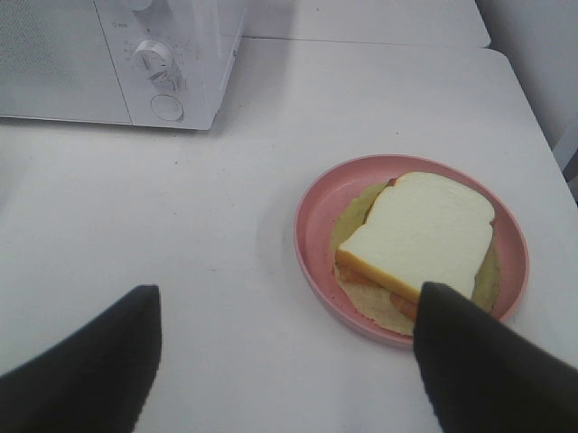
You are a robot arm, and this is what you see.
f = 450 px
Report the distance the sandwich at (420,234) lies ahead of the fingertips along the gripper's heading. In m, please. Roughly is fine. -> About 0.25 m
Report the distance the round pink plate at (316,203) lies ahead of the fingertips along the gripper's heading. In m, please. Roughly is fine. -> About 0.32 m
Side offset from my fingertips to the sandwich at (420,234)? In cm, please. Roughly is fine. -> Right: 12 cm
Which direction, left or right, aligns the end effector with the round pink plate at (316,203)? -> Right
